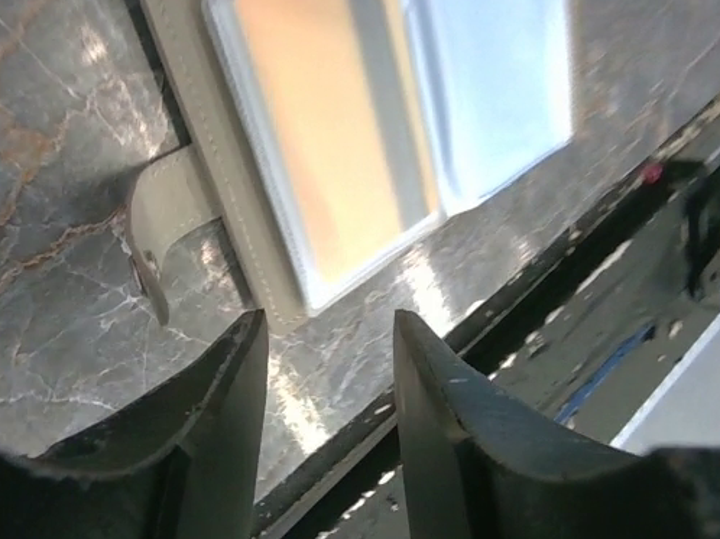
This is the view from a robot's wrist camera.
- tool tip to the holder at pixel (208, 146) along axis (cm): 4.5
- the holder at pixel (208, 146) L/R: left
